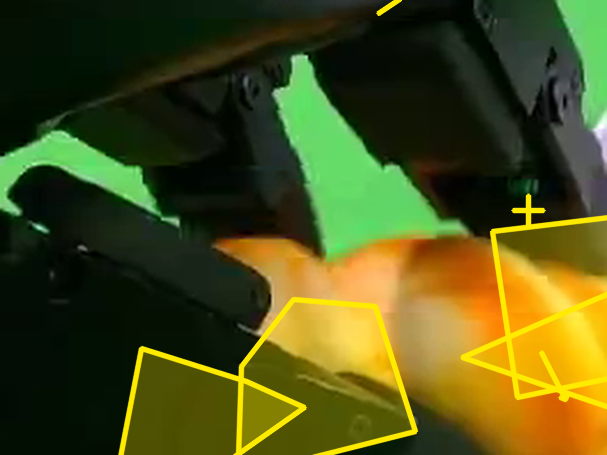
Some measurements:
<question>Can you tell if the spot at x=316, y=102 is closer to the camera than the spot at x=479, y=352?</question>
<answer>no</answer>
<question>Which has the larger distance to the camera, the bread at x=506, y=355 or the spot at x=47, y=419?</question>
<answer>the bread at x=506, y=355</answer>
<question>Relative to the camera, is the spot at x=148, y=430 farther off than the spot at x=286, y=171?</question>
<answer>no</answer>
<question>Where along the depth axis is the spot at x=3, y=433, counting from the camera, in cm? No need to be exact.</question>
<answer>9 centimeters</answer>
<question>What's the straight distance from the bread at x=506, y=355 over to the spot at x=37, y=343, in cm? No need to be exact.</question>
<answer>7 centimeters</answer>
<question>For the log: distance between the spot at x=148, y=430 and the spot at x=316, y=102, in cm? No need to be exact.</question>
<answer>28 centimeters</answer>
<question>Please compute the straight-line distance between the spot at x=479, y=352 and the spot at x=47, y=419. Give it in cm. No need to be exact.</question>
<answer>6 centimeters</answer>
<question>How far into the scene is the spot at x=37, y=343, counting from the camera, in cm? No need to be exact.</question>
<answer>9 centimeters</answer>
